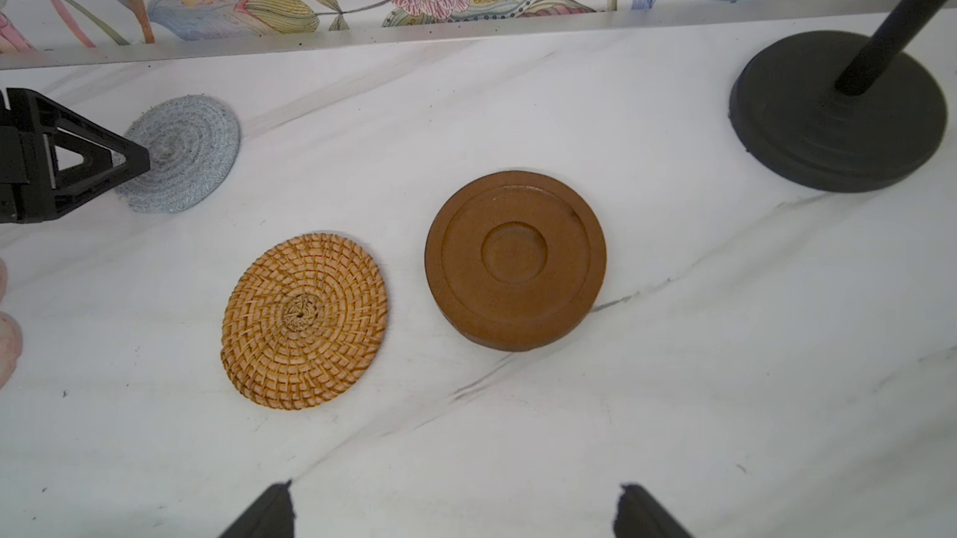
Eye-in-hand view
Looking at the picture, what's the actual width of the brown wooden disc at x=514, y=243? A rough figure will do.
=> Maybe 11 cm.
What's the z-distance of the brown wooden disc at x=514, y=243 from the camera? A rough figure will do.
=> Depth: 26 cm.
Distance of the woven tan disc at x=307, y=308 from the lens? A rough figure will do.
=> It's about 26 cm away.
